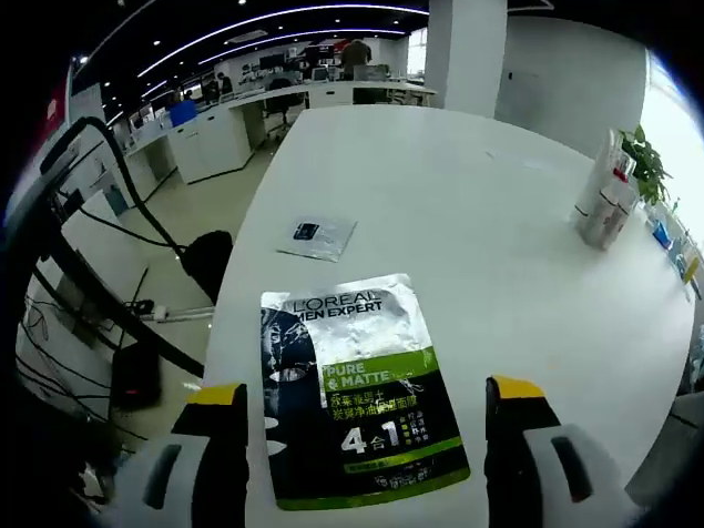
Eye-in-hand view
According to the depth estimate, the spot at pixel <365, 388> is 5 inches from the camera.
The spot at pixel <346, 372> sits 5 inches from the camera.
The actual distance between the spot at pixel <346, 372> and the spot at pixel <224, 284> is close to 5 inches.
